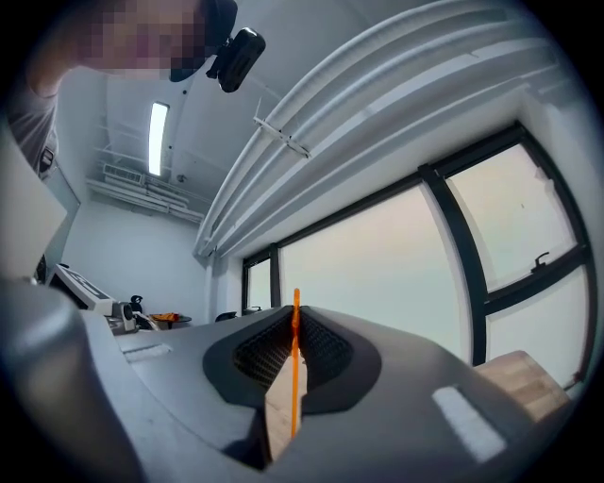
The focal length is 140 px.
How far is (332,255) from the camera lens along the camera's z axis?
115.9cm

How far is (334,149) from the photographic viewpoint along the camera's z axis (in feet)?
2.76

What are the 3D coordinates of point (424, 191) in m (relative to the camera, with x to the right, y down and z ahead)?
(0.778, -0.306, 0.724)

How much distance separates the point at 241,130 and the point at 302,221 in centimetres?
157.0

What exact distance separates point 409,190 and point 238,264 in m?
2.35

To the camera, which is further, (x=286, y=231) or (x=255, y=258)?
(x=255, y=258)

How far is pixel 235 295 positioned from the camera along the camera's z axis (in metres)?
1.99

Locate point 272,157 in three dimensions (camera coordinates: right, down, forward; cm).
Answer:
(-20.2, -55.8, 87.4)

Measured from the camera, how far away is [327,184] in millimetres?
917

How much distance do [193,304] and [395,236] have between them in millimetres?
3207

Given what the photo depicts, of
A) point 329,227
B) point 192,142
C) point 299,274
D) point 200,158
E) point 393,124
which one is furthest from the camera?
point 200,158

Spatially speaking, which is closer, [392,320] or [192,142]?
[392,320]

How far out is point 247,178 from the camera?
3.703ft

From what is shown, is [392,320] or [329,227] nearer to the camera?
[392,320]

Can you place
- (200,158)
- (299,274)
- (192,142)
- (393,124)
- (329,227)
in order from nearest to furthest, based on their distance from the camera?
(393,124)
(329,227)
(299,274)
(192,142)
(200,158)

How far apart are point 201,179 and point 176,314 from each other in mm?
2422

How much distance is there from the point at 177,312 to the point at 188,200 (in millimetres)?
2170

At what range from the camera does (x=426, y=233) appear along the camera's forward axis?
2.287ft

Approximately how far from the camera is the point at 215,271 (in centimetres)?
245.5

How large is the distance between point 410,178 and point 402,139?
281 millimetres

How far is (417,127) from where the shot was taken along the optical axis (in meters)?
0.52

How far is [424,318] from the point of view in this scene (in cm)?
60.3

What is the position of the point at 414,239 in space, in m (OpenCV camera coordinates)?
(0.687, -0.004, 0.742)
